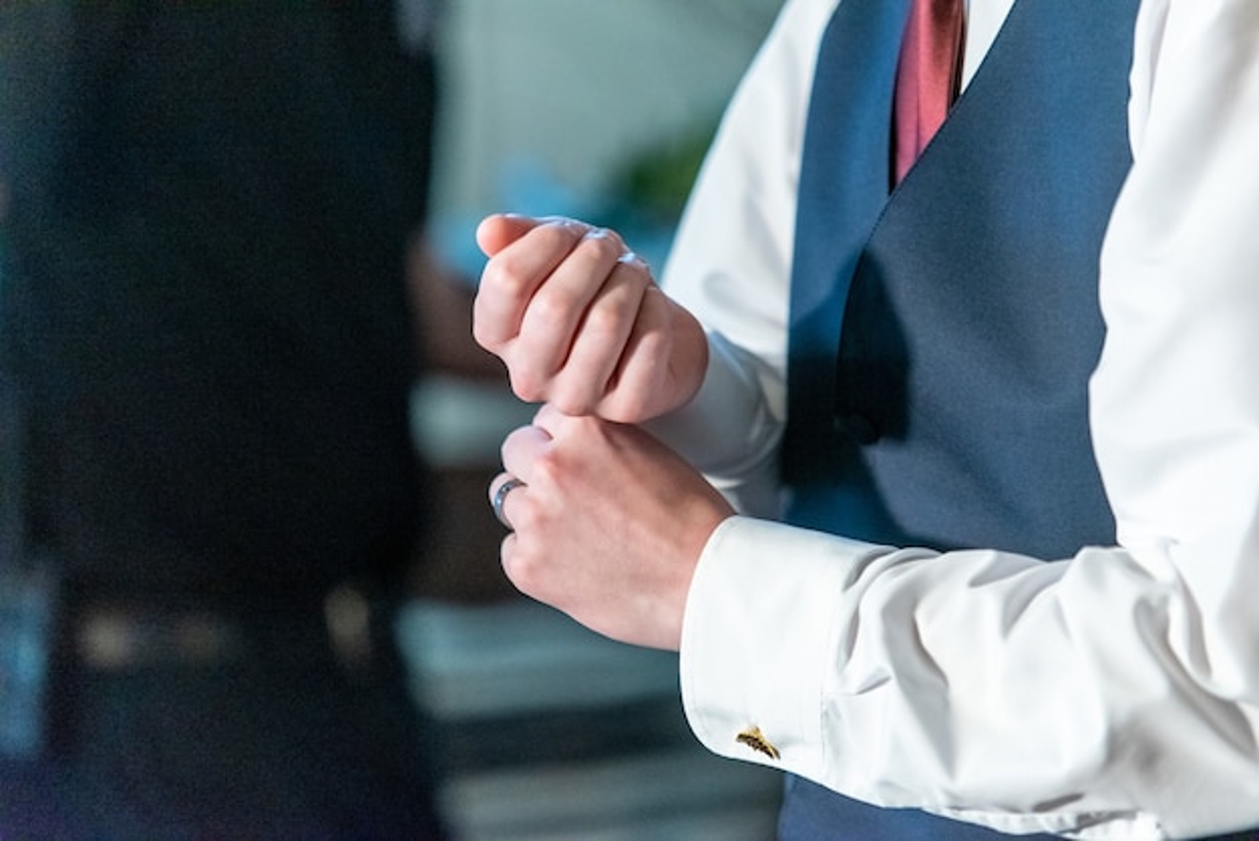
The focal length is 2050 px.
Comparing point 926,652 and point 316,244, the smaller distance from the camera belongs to point 926,652.
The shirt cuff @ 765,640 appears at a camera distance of 85.8cm.
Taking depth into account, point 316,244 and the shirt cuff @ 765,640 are 37.4cm apart.
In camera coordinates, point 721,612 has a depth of 87.5cm.
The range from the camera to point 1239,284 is 76.9cm.
